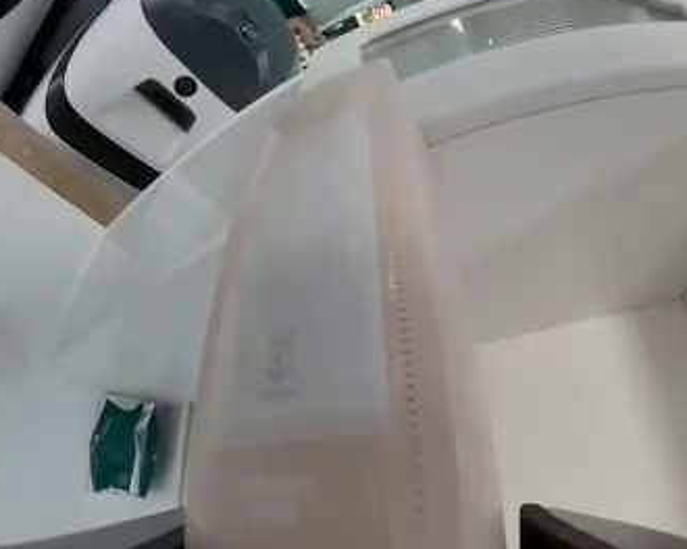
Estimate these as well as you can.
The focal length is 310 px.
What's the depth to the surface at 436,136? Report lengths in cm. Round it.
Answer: 15 cm
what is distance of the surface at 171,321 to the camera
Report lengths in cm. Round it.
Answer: 27 cm
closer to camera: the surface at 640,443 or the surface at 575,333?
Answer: the surface at 640,443
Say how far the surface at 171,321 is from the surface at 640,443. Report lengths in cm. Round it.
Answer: 43 cm
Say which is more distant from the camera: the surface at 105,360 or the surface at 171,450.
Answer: the surface at 171,450
